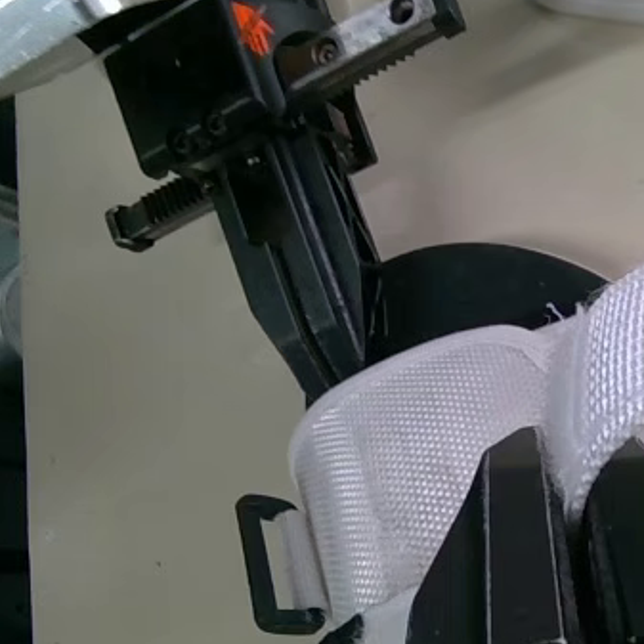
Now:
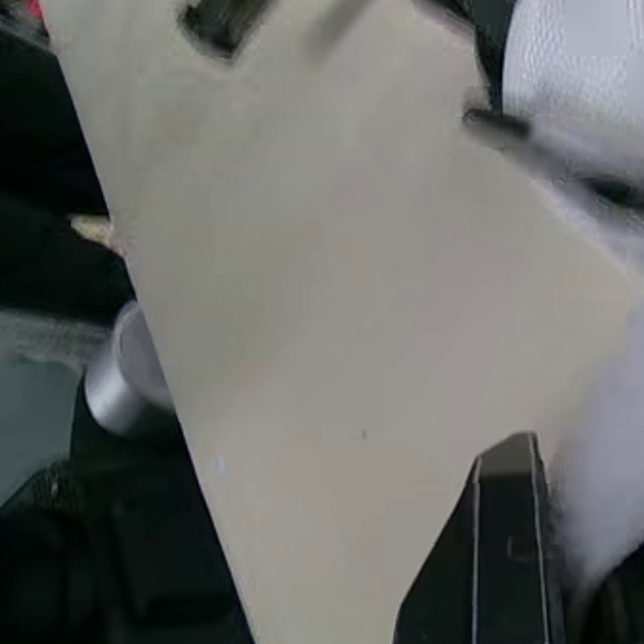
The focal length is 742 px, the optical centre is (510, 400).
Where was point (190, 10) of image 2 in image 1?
[119, 210]
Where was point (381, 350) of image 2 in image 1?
[189, 505]
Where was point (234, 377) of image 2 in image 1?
[79, 463]
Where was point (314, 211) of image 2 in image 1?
[178, 366]
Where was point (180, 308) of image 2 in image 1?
[55, 381]
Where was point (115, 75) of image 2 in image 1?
[60, 131]
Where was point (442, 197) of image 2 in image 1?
[266, 415]
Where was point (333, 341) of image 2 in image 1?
[159, 478]
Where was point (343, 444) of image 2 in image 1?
[142, 560]
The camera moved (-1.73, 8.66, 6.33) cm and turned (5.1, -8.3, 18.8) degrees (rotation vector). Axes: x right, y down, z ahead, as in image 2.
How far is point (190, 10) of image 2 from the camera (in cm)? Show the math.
Same point in image 1: (119, 210)
Lens distortion: too large to triangulate
Depth ≈ 16.4 cm
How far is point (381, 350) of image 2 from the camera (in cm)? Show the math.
Same point in image 1: (189, 505)
Lens distortion: small
Without the rotation = (189, 505) rotated by (-5.1, 8.3, -18.8) degrees = (362, 645)
Shift in y = 645 − 350 = 295 px
Pixels from centre = 645 − 400 = 245 px
Depth = (focal length × move down − pixels from centre × move ahead) ÷ shift = (742 × 8.66 − 245 × 6.33) ÷ 295 = (6425.72 − 1550.85) ÷ 295 = 4874.87 ÷ 295 = 16.5 cm
